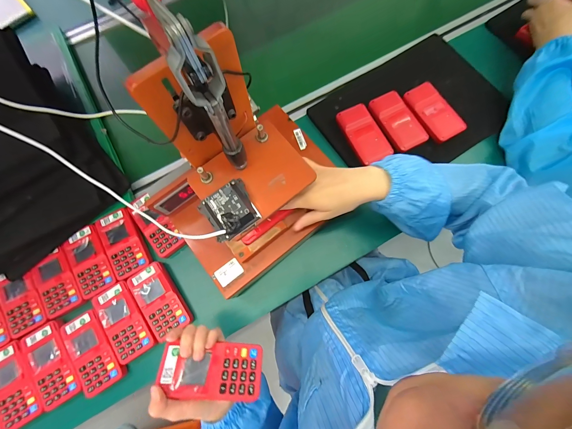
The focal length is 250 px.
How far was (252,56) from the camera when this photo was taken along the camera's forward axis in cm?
89.2

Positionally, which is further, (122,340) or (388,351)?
(122,340)

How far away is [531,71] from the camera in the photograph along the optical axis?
44.1cm

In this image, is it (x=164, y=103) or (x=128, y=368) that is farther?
(x=128, y=368)

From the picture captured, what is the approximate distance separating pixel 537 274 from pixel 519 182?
7.14 inches

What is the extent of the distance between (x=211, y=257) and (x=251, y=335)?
2.557 ft

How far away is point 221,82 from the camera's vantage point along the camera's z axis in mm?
202

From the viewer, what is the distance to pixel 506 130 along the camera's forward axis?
0.475m

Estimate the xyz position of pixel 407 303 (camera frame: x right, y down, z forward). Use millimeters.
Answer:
(150, 110, 315)

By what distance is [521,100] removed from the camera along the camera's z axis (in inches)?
18.10

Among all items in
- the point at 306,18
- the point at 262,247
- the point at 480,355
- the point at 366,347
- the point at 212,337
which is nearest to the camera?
the point at 480,355

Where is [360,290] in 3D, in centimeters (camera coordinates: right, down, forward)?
(11.6, 11.9, 39.6)

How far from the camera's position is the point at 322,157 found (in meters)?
0.437

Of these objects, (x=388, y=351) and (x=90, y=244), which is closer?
(x=388, y=351)

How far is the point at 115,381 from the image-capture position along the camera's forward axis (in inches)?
15.74

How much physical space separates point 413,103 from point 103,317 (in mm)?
676

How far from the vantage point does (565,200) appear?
28.2 cm

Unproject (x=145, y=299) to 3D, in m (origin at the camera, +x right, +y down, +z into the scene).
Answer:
(-0.235, 0.143, 0.426)

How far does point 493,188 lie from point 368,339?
0.875 feet

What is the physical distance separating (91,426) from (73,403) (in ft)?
3.038

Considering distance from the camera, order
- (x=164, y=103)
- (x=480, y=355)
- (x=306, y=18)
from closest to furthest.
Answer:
(x=480, y=355) < (x=164, y=103) < (x=306, y=18)

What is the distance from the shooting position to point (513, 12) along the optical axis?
1.722ft

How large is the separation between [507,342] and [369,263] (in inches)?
15.00
